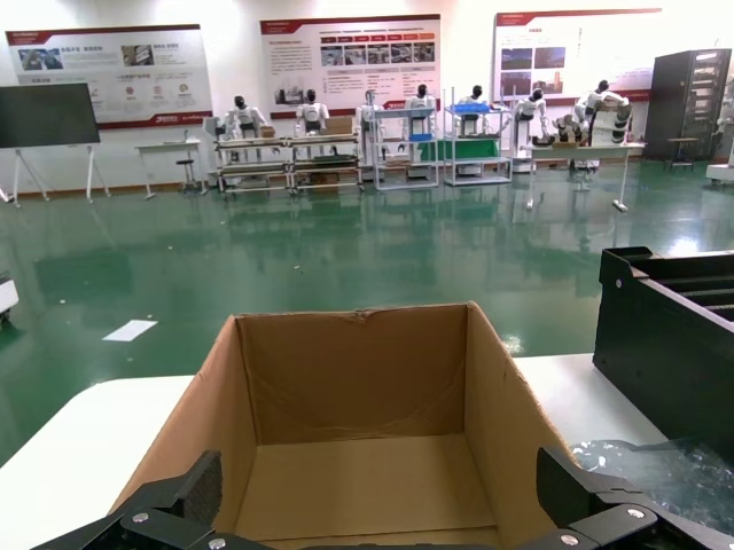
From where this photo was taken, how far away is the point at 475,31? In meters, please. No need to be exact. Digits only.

6.49

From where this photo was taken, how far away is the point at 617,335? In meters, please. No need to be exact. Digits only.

0.55

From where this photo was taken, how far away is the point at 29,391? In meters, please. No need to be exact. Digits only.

2.16

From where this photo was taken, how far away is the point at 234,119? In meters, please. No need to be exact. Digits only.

6.33

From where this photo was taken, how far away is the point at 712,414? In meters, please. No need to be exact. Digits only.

0.41

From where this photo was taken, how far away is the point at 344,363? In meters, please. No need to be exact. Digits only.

0.46

